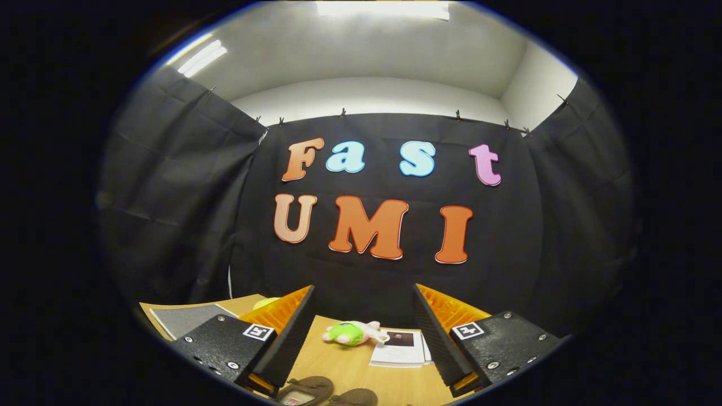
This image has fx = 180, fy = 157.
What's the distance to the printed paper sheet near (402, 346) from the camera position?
45 cm.
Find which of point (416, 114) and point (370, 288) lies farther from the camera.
Point (416, 114).
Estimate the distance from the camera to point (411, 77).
162 cm.
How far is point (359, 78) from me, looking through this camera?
170 cm.
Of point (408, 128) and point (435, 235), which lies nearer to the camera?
Point (435, 235).
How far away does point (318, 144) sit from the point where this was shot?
115 cm.
